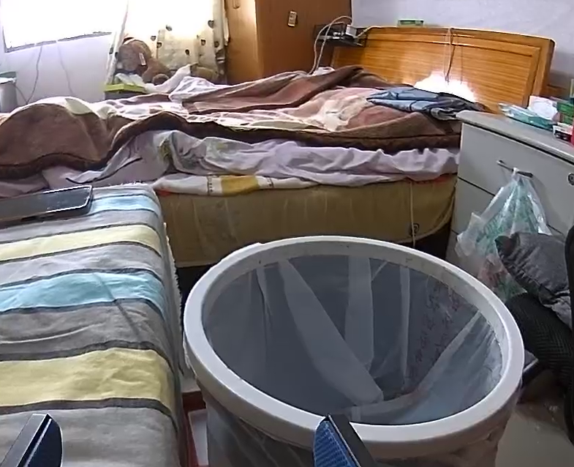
need distance the point at [564, 224] to the point at [318, 278]
In cm, please. 63.3
camera to the point at [529, 113] distance pls
In cm, please. 98.0
Check: the point at [519, 269] nearer than 120 cm to camera? Write 1 for yes and 0 for no. 1
What distance separates the point at [564, 224] from the camera (cm)? 76.1
Compute the depth of the point at [102, 277] in camera coordinates. In cm, please. 32.6
From this vantage point, how far off is the point at [281, 214] (cm)? 97.6
From the camera, how far is the point at [1, 440] (cm)? 17.1
How much distance separates the camera from the point at [318, 278] (cm)? 40.6
